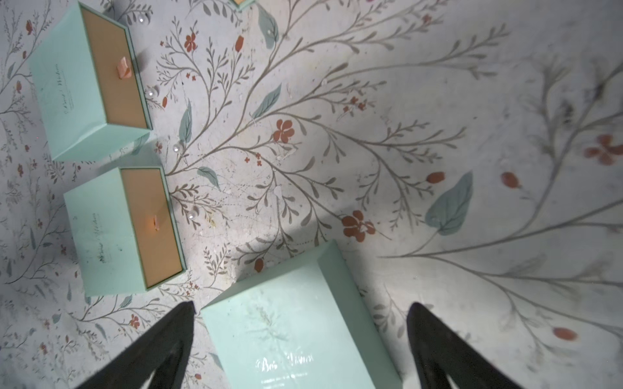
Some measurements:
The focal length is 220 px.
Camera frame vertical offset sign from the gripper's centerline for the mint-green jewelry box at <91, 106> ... up
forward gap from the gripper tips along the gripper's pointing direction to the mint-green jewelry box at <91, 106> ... 11.5 centimetres
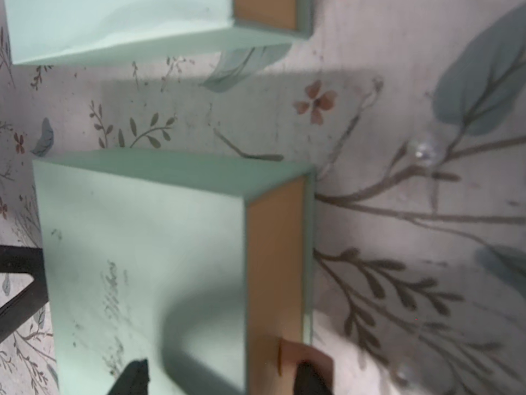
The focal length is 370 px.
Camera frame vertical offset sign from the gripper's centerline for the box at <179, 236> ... up
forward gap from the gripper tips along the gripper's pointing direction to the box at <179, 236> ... 1.0 centimetres
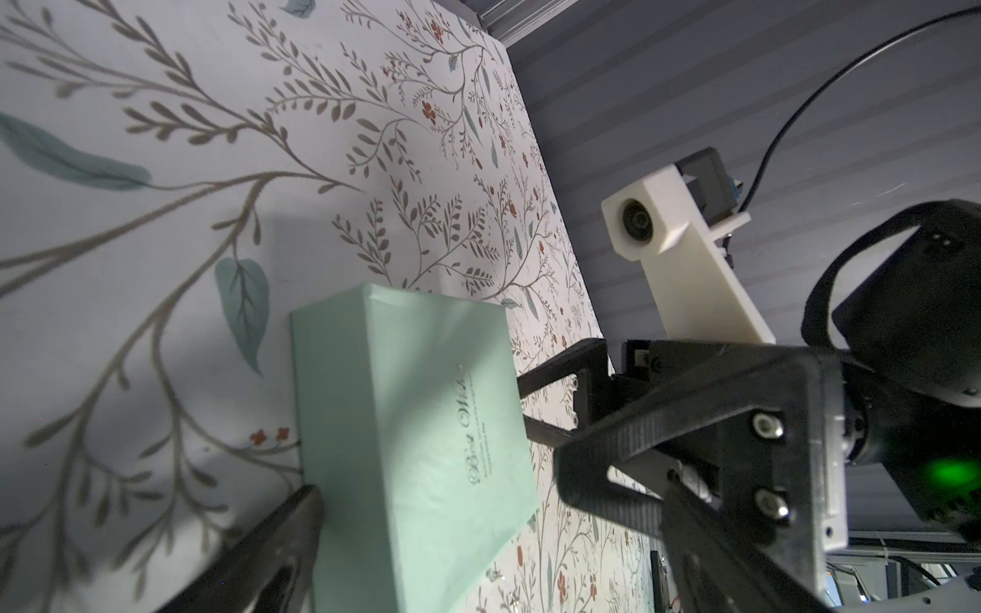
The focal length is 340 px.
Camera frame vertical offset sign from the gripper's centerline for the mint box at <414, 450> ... up
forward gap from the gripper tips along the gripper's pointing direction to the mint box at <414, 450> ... 0.7 centimetres
